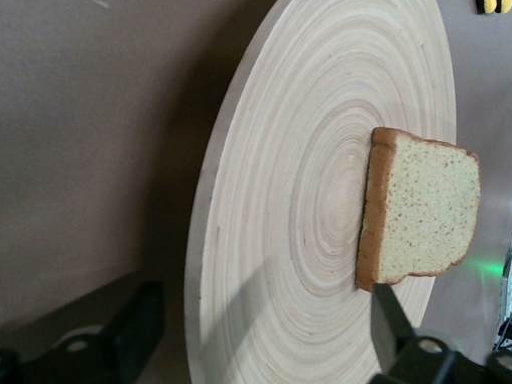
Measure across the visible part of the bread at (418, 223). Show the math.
Physical span ≈ 10.5 cm
Edge pixels: (412, 275), (429, 140)
Span in pixels = √((429 − 412)² + (275 − 140)²) = 136 px
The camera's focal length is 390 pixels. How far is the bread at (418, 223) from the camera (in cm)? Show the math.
Distance = focal length × physical span / span in pixels = 390 × 10.5 / 136 = 30.1 cm
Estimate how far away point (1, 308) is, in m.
0.115
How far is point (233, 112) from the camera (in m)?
0.129
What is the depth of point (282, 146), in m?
0.190
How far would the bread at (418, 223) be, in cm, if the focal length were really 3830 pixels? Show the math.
Distance = focal length × physical span / span in pixels = 3830 × 10.5 / 136 = 295.7 cm
